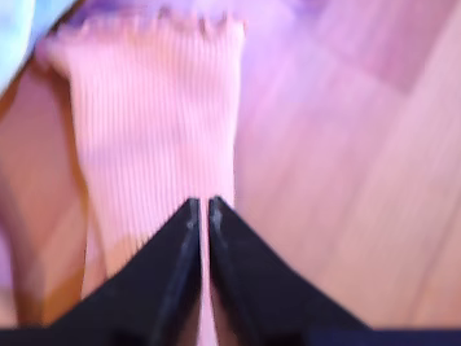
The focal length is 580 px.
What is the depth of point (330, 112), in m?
0.229
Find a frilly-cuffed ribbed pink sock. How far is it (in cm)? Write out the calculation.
Pixel: (154, 84)
Endpoints: (78, 152), (236, 115)
Span in pixels = sqrt((236 - 78)^2 + (152 - 115)^2) = 162 px
True span ≈ 5.7 cm
Distance from the camera = focal length * true span / span in pixels = 580 * 5.7 / 162 = 20.4 cm
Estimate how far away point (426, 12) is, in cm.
23.7
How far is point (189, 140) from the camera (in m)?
0.201
